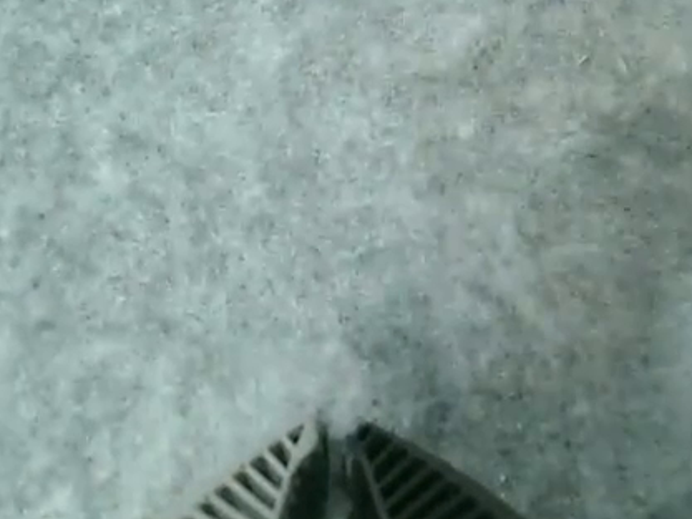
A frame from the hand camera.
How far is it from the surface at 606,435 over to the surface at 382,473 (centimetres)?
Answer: 4.7
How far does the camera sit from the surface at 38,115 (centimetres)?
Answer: 16.8
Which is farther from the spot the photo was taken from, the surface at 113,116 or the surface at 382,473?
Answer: surface at 113,116
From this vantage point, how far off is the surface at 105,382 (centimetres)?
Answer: 15.3
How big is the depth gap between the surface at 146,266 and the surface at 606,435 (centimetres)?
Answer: 2.4
